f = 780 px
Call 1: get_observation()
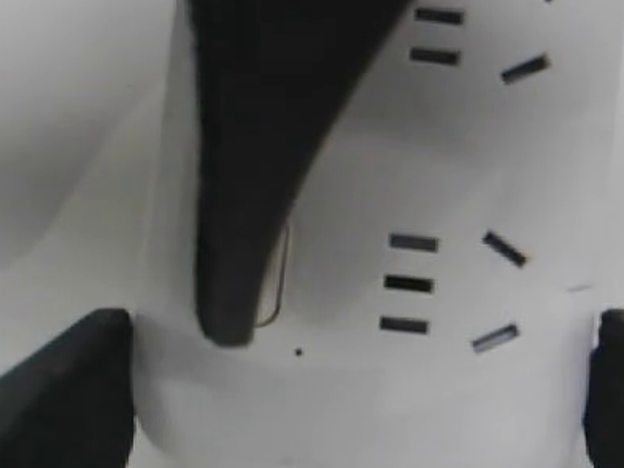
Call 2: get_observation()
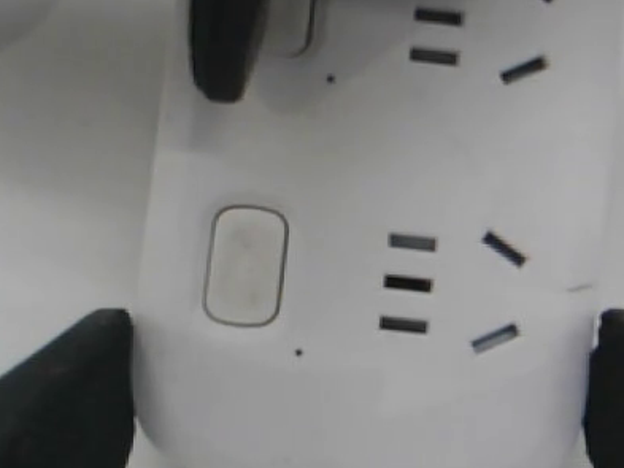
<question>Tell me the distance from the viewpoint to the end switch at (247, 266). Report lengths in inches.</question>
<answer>4.5</answer>
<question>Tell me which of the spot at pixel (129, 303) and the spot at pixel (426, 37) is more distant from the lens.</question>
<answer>spot at pixel (129, 303)</answer>
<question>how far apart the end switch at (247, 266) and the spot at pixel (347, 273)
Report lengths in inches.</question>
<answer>0.6</answer>
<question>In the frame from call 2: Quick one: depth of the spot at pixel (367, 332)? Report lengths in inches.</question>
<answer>4.5</answer>
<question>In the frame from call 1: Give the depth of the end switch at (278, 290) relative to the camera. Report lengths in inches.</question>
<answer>4.6</answer>
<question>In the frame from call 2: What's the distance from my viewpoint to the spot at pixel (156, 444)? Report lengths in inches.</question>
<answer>4.7</answer>
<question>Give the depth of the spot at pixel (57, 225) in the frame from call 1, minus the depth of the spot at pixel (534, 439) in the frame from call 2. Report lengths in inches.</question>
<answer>1.1</answer>
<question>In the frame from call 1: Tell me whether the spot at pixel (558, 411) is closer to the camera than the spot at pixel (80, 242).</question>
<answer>Yes</answer>
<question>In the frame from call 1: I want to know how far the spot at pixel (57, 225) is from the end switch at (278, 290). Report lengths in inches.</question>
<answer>1.9</answer>
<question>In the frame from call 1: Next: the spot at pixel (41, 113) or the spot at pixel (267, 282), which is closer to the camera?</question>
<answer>spot at pixel (267, 282)</answer>
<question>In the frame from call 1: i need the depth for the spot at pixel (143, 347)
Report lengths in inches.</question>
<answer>4.8</answer>
